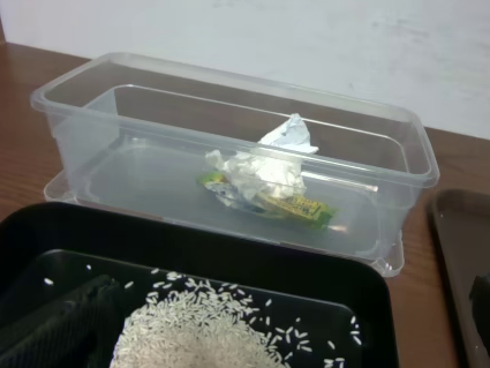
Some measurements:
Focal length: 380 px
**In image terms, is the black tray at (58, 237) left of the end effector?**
Yes

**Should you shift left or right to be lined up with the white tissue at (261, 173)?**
Left

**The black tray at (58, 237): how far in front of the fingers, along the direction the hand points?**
0.157 metres

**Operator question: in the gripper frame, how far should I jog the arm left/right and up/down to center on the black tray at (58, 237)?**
Left: 0.180 metres, then down: 0.104 metres

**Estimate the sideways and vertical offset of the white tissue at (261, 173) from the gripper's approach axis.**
Left: 0.026 metres, then down: 0.061 metres

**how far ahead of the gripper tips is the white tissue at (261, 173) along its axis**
0.180 metres

